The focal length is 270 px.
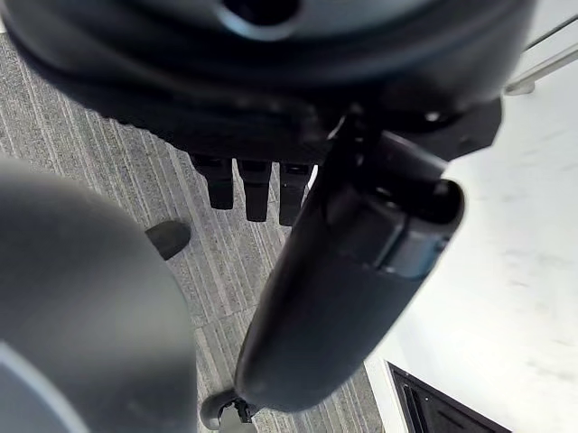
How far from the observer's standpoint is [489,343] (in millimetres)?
342

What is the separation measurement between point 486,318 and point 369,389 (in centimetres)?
47.7

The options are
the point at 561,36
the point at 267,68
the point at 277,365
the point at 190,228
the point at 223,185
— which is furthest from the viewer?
the point at 190,228

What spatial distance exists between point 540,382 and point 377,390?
1.572 feet

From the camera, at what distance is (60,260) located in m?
0.072

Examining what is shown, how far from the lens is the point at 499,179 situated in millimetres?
257

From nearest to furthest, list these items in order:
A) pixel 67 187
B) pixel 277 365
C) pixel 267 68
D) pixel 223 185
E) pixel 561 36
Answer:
pixel 267 68 → pixel 277 365 → pixel 67 187 → pixel 223 185 → pixel 561 36

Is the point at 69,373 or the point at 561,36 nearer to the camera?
the point at 69,373

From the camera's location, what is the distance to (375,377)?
693mm

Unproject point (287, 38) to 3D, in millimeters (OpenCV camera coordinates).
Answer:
(-2, -28, 41)

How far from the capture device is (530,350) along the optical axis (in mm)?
292

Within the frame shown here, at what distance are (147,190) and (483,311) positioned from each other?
0.605m

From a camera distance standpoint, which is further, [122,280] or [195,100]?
[122,280]

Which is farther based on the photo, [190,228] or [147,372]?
[190,228]

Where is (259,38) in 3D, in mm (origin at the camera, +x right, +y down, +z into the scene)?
(-6, -29, 41)

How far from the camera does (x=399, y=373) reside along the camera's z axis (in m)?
0.606

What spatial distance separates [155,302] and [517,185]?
0.292 meters

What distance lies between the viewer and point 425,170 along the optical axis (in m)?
0.053

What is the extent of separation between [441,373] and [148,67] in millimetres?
563

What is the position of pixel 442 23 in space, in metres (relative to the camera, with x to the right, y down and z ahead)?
(0.021, -0.030, 0.040)

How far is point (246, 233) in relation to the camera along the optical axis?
617 mm

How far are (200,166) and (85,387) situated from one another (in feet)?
0.254

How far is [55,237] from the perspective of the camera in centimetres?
7.4
